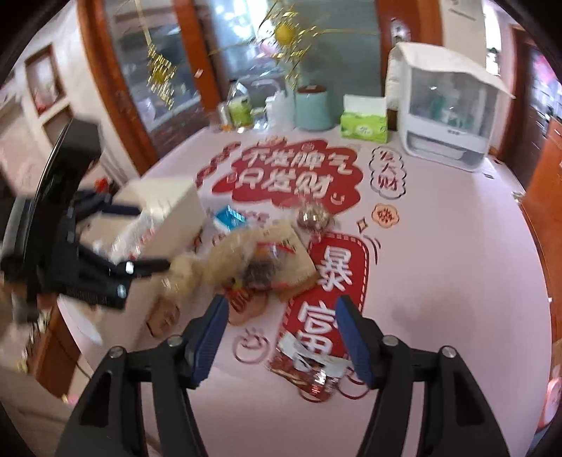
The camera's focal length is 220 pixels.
closest to lens, the spot at pixel (250, 321) or the spot at pixel (212, 235)	the spot at pixel (250, 321)
camera-to-spot at pixel (135, 339) distance	24.7 centimetres
the spot at pixel (159, 404) depth value	4.3 centimetres
